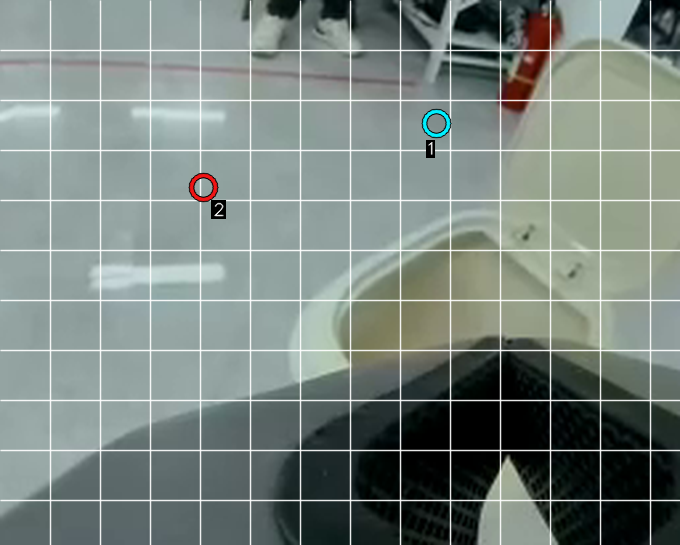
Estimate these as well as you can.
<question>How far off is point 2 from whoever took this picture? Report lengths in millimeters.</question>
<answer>919</answer>
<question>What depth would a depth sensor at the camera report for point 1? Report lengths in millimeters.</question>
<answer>1219</answer>
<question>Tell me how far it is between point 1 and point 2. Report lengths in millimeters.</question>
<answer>736</answer>
